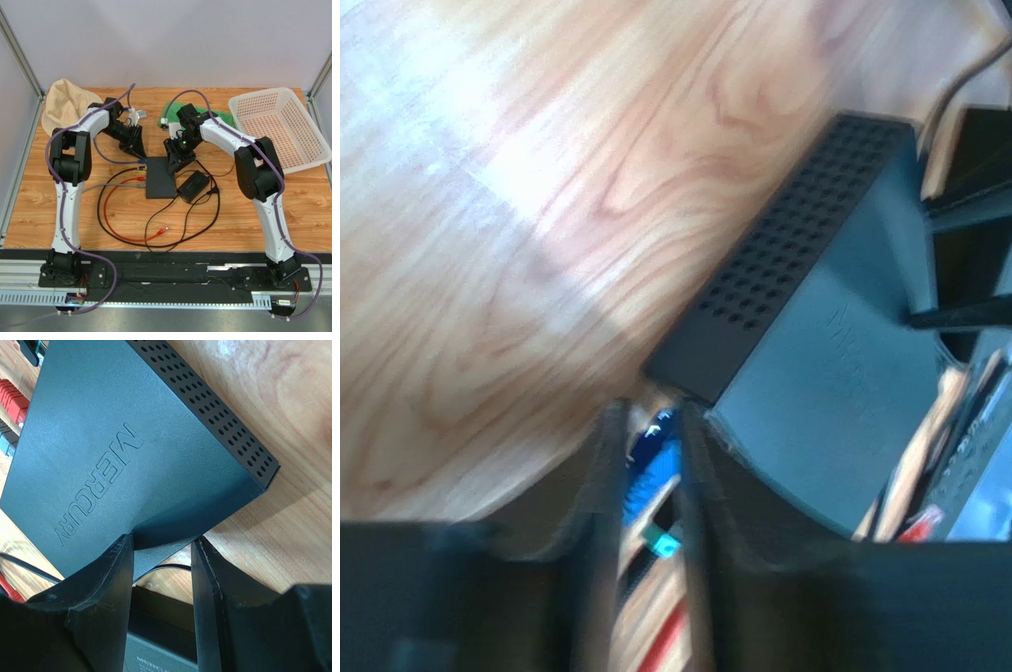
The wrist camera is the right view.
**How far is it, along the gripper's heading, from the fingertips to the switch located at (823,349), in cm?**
2.8 cm in the pointing direction.

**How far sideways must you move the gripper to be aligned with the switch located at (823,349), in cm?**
Just about 4.8 cm right.

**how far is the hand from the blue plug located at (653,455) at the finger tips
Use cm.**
The fingertips are 0.9 cm from the blue plug located at (653,455).

